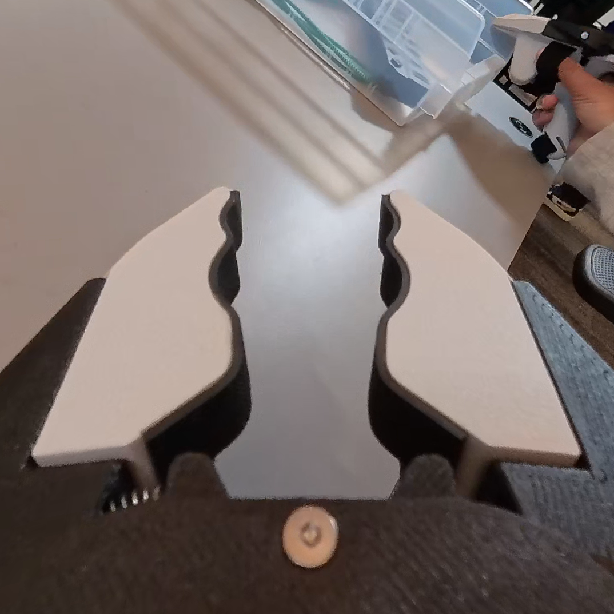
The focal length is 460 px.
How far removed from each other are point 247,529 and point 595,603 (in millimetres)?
36

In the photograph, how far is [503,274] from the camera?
93 mm

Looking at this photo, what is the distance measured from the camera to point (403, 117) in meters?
0.354

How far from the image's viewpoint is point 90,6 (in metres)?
0.251

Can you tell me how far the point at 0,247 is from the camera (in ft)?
0.528

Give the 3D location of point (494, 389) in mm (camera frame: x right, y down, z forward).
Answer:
(29, 12, 74)

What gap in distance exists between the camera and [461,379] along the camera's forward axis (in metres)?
0.075

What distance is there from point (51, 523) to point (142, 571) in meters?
0.016

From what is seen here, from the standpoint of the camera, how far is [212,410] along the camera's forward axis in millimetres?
74

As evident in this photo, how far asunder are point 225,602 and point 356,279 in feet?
0.638

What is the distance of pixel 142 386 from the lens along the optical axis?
7.5 centimetres

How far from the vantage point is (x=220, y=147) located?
0.241 metres

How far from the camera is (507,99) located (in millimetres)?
535

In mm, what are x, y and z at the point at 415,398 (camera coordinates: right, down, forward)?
(16, 13, 73)

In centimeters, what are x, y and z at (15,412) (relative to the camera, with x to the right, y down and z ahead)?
(-4.2, 1.4, 7.2)
